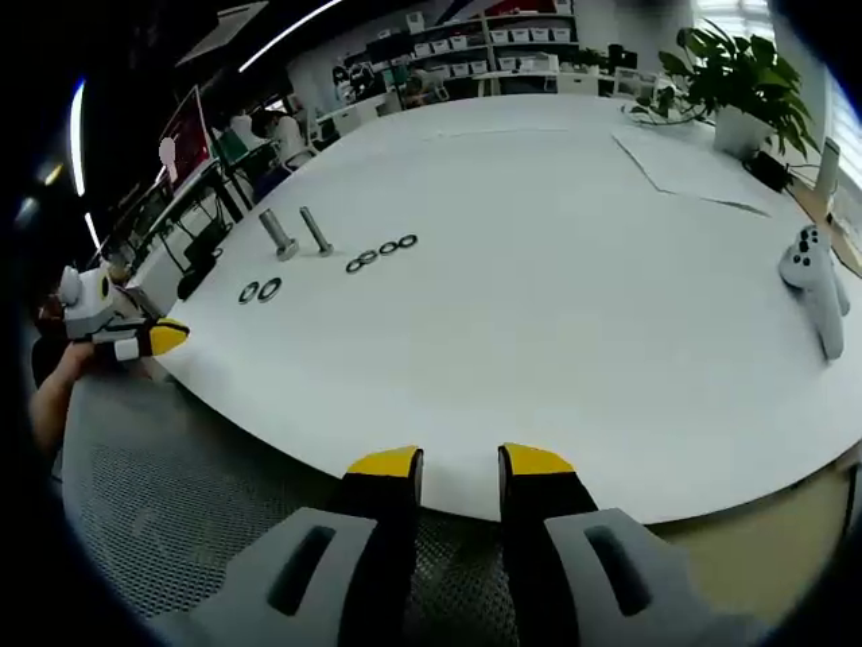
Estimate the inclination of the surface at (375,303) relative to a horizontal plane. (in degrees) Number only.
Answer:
0
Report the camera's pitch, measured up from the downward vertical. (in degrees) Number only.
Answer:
41
